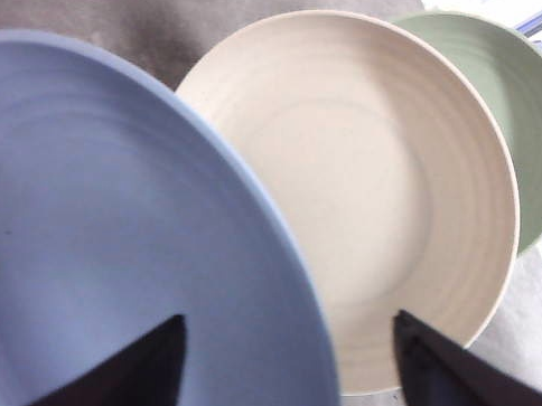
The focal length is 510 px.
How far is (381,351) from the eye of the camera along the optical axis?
0.26 m

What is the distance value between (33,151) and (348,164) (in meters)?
0.15

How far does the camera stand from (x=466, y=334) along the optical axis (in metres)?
0.23

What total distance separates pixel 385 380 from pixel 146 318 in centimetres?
13.3

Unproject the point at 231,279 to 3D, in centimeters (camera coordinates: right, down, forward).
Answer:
(-1.2, 2.3, 15.2)

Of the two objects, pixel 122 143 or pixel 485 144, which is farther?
pixel 485 144

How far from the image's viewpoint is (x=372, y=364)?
0.840 ft

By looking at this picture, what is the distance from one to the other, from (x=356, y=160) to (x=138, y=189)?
0.442 ft

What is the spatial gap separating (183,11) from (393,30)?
219mm

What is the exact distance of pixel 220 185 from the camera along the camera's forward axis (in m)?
0.14

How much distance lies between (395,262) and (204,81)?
0.444 ft

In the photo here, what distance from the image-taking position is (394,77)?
0.24 m

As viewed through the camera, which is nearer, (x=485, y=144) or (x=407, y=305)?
(x=485, y=144)

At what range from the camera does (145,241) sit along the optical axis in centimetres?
16.8

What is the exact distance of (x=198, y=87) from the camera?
26.2 centimetres

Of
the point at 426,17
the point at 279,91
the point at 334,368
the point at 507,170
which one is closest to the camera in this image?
the point at 334,368

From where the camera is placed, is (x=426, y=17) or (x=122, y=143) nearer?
(x=122, y=143)

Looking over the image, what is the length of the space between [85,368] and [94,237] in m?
0.06

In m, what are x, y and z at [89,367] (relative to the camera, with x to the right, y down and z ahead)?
(-0.069, 0.062, 0.193)

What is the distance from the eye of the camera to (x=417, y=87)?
0.772 feet

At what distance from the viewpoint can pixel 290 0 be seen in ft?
1.57

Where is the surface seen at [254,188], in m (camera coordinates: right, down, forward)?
(-0.004, -0.004, 0.133)

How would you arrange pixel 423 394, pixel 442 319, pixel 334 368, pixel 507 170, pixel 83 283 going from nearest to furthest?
1. pixel 423 394
2. pixel 334 368
3. pixel 83 283
4. pixel 507 170
5. pixel 442 319
